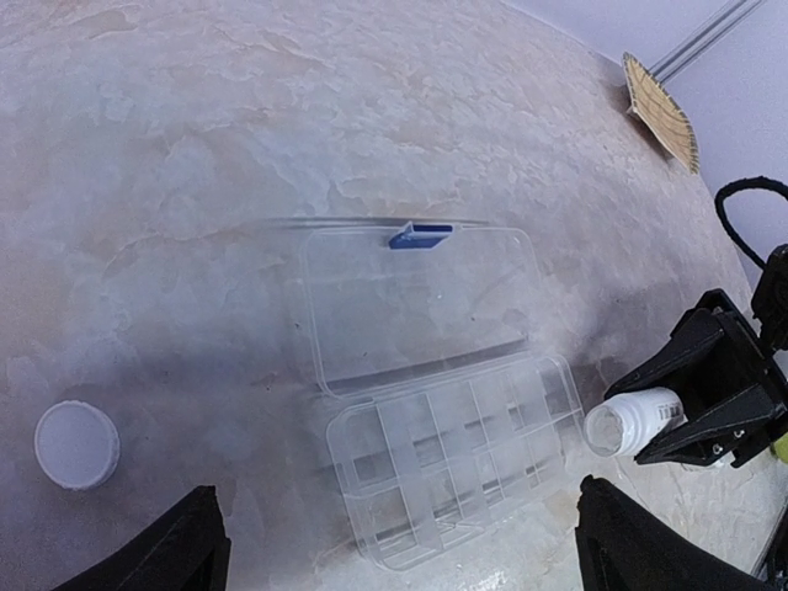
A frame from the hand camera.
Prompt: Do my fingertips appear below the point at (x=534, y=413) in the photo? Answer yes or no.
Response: Yes.

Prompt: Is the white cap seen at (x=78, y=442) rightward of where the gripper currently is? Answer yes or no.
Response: No.

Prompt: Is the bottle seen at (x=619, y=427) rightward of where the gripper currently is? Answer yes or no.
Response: Yes.

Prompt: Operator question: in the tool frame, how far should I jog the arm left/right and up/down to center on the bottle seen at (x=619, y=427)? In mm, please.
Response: Right: 103 mm; down: 46 mm.

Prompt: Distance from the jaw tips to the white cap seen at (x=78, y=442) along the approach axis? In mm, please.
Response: 15 mm.

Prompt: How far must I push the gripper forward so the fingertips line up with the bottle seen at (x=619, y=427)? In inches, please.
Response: 3 in.

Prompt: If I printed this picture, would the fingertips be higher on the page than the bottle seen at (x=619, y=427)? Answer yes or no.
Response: No.

